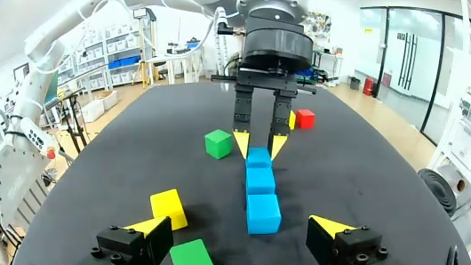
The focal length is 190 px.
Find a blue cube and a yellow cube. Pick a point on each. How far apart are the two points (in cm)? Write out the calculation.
Blue cube: at (263, 212), depth ≈ 16.9 cm
Yellow cube: at (164, 203), depth ≈ 16.8 cm
Difference in the image plane ≈ 9.6 cm
Depth difference = 16.9 - 16.8 = 0.1 cm
Total distance = √(difference in the image plane² + depth difference²) = √(9.6² + 0.1²) = 9.6 cm
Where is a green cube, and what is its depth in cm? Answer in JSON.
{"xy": [192, 261], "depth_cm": 12.3}
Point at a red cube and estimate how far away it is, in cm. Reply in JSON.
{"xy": [305, 116], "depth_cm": 36.0}
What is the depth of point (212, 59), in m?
3.69
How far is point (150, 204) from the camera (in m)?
0.20
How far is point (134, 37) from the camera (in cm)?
311.8
